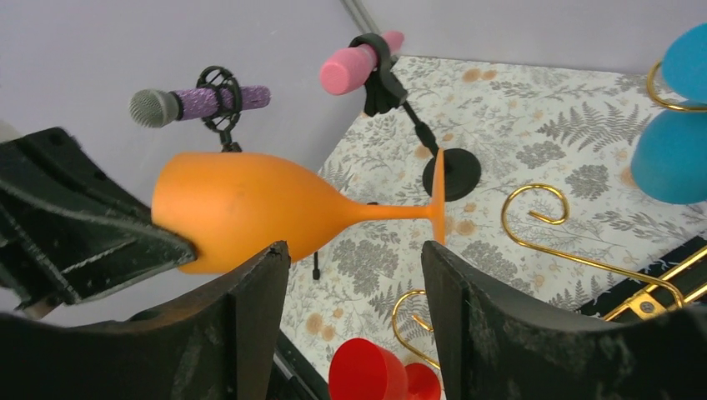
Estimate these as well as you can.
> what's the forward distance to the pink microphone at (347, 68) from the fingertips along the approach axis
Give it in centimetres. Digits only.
25.8
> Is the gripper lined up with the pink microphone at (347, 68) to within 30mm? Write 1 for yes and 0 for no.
0
